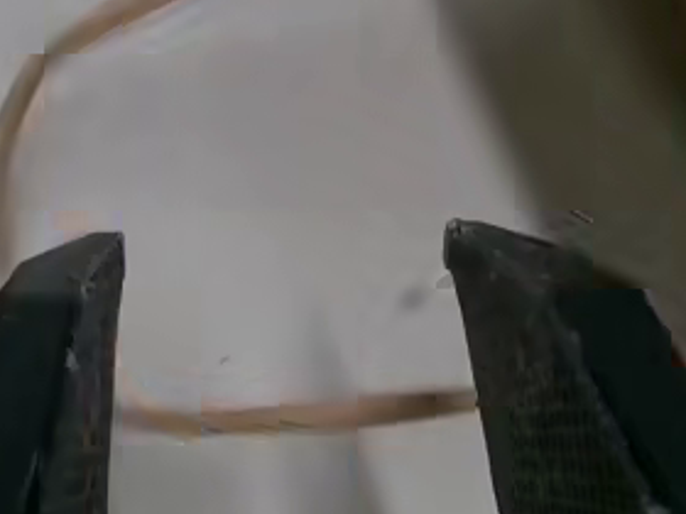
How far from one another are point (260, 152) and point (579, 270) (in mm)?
91

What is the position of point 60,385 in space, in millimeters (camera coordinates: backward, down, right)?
(-69, 9, -20)

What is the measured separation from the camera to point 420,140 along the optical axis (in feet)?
0.594

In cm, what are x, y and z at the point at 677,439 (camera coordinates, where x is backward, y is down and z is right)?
(-6.9, 1.2, 2.2)

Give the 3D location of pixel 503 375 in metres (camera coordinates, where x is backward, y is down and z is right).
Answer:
(-0.089, 0.010, 0.014)

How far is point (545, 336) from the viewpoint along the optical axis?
0.258ft

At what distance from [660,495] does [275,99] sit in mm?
118

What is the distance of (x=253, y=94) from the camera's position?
0.169 meters

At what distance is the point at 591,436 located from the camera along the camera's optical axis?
7.2cm

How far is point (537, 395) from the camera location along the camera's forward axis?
8.1 cm

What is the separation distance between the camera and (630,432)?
0.069 m

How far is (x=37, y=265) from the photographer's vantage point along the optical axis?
0.272 ft

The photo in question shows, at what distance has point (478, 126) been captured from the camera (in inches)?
7.37

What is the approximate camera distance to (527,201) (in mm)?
185
